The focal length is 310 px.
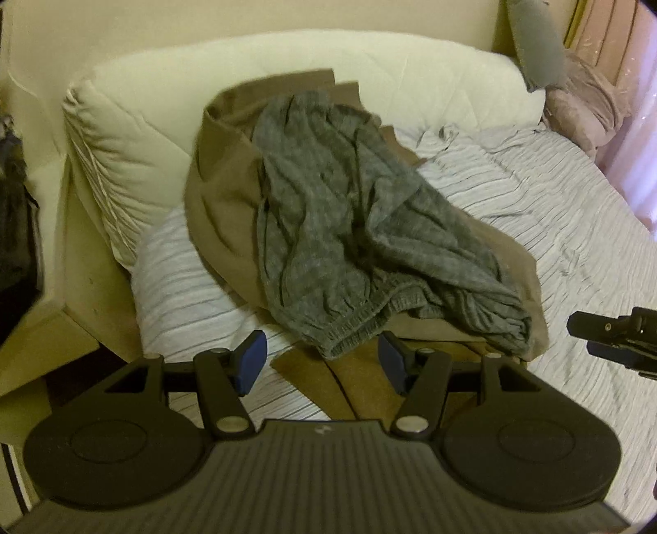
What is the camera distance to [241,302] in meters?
0.35

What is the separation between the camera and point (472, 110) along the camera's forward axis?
63.2cm

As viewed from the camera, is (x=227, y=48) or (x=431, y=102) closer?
(x=227, y=48)

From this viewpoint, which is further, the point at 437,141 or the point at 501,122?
the point at 501,122

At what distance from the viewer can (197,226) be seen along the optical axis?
1.165ft

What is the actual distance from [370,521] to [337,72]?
525mm

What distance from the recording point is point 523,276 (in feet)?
1.00

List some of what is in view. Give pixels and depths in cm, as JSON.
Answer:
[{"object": "cream quilted bolster", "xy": [136, 119], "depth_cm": 30.9}, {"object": "brown garment", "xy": [222, 193], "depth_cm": 33.5}, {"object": "striped bedsheet", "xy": [575, 230], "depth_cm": 54.3}, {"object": "grey knit garment", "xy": [361, 230], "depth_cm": 28.0}]

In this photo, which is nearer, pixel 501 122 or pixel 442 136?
pixel 442 136

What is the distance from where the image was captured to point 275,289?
0.28 metres

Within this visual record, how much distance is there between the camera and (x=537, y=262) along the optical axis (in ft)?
1.36

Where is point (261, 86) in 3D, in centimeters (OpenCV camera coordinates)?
(-8.4, -24.6, 35.2)

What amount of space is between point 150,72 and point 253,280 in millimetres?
316

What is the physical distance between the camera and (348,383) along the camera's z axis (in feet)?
0.86

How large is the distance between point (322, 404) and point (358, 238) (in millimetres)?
158

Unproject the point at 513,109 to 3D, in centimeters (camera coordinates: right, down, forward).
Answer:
(59.7, -50.7, 73.0)

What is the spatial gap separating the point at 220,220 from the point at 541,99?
48.65 inches

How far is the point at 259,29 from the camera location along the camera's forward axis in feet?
1.39
